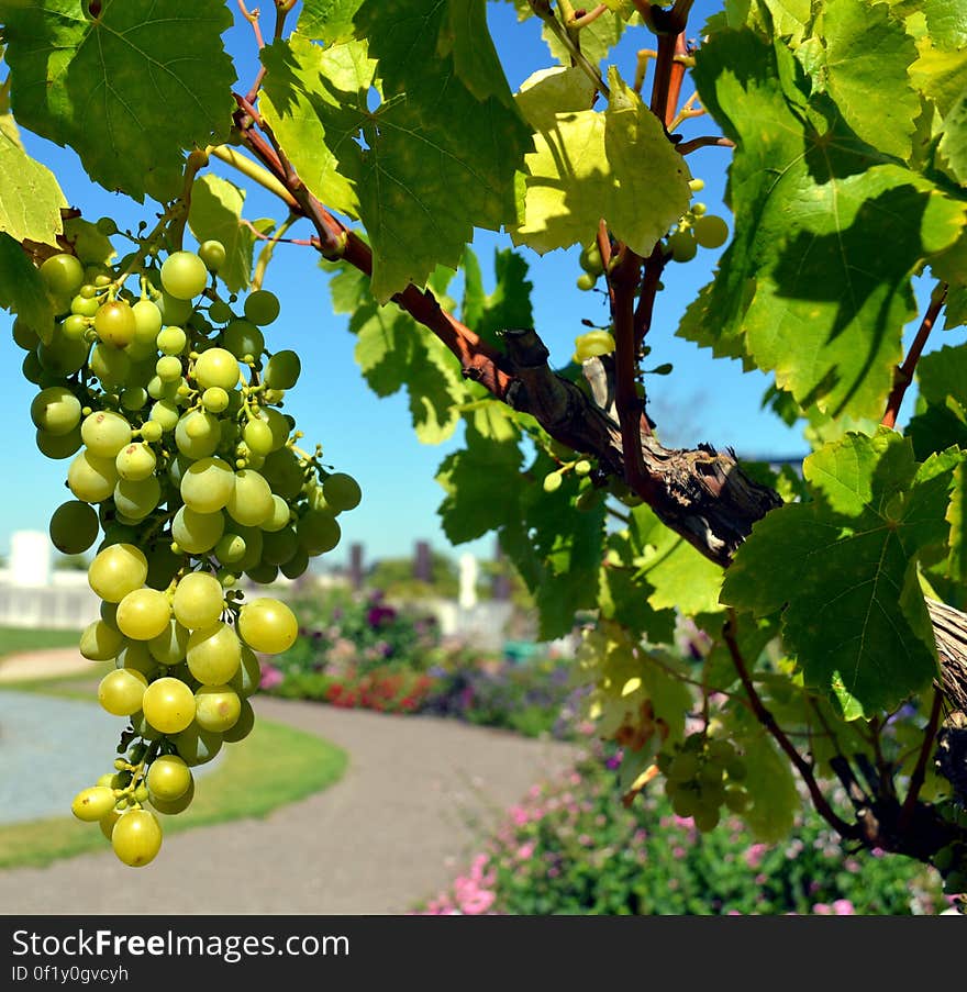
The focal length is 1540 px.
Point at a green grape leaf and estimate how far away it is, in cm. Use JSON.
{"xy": [853, 569], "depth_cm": 52.4}
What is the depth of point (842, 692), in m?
0.521
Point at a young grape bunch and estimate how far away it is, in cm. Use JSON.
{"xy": [176, 509], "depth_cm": 50.7}
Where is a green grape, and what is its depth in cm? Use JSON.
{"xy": [118, 571], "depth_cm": 48.9}
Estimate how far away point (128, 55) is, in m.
0.474
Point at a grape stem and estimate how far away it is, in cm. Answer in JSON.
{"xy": [913, 356], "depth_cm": 57.2}
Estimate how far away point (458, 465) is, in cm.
78.0
